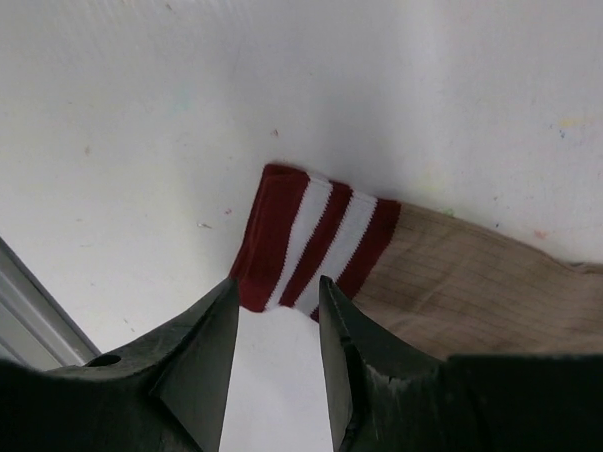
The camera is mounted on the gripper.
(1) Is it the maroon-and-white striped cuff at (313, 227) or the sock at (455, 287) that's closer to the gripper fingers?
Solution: the maroon-and-white striped cuff
